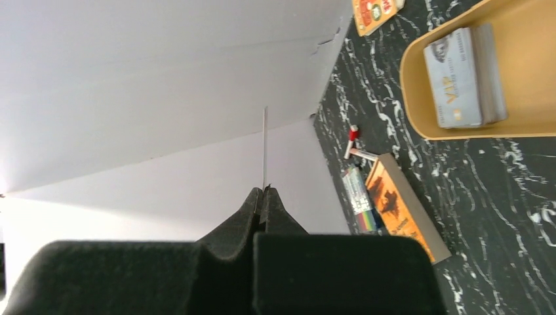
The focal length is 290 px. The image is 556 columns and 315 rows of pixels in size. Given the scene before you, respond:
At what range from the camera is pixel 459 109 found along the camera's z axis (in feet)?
0.882

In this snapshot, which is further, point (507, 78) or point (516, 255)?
point (516, 255)

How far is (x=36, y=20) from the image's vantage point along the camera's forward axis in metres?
0.360

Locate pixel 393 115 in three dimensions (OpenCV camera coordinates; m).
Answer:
(0.175, -0.069, 0.430)

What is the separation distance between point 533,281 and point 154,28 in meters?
0.556

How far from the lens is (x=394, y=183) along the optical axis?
439 mm

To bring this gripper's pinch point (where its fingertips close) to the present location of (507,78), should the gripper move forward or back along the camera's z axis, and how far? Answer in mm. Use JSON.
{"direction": "forward", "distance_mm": 86}

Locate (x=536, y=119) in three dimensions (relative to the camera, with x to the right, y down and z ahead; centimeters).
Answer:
(20.4, -3.2, 22.2)

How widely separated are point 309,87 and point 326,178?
0.287 metres

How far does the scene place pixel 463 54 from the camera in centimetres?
25.1

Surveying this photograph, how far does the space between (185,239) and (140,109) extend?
38.8 cm

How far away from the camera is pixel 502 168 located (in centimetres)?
27.0

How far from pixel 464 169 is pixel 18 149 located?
2.692ft

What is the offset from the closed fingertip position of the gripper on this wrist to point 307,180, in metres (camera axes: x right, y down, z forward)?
(0.096, 0.043, 0.726)

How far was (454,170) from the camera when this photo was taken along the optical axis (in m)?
0.334

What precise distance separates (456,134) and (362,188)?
1.064ft

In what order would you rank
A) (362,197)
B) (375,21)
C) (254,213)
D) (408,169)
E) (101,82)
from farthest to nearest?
(362,197) > (101,82) > (408,169) > (375,21) > (254,213)

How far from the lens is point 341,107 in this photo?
62.8 cm

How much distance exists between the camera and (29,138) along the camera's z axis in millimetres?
583

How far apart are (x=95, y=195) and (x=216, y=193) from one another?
0.349 metres

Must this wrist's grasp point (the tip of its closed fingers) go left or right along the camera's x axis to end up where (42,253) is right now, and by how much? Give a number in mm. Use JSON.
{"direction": "left", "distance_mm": 20}

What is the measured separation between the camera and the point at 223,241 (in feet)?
0.255

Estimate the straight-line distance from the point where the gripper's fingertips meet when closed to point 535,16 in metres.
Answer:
0.238

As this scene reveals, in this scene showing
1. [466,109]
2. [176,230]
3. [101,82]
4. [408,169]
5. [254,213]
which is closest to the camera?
[254,213]

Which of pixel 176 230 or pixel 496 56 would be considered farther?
pixel 176 230

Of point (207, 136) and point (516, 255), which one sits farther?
point (207, 136)

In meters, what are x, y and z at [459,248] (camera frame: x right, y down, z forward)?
(0.231, 0.112, 0.358)
